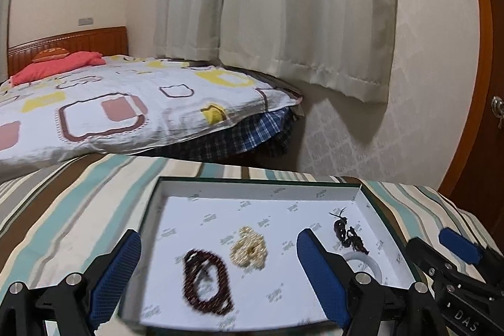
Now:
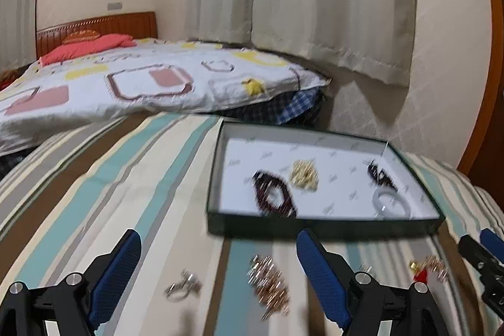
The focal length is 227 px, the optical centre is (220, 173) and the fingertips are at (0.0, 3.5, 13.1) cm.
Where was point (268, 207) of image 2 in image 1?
[197, 300]
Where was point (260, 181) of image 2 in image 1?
[191, 265]
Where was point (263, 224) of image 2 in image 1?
[186, 331]
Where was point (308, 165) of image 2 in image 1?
[254, 237]
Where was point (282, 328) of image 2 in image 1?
out of view
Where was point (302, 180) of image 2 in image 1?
[245, 258]
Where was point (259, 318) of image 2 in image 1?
out of view
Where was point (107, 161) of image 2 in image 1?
[42, 226]
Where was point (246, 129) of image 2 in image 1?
[187, 185]
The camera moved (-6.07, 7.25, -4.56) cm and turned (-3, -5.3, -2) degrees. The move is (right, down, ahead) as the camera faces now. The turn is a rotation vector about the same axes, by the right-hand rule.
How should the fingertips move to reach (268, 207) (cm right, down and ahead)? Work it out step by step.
In image 1: (197, 300)
Lens distortion: too large to triangulate
Depth by eye ≈ 23.9 cm
Right of the camera ≈ 5.2 cm
Down from the camera ≈ 3.7 cm
From the fingertips = (right, down, depth) − fingertips = (5.2, 3.7, 23.9) − (0.0, 3.5, 13.1) = (5.2, 0.2, 10.8) cm
Would the fingertips close on that exact spot? no
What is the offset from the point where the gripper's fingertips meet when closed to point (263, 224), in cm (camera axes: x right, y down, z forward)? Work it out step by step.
In image 1: (186, 331)
Lens distortion: too large to triangulate
Depth by eye ≈ 20.1 cm
Right of the camera = (x − centre x) × depth ÷ focal length = (263 − 220) × 20.1 ÷ 227 = 3.8 cm
Down from the camera = (y − centre y) × depth ÷ focal length = (224 − 173) × 20.1 ÷ 227 = 4.5 cm
From the fingertips = (right, down, depth) − fingertips = (3.8, 4.5, 20.1) − (0.0, 3.5, 13.1) = (3.8, 1.0, 7.0) cm
Would the fingertips close on that exact spot? no
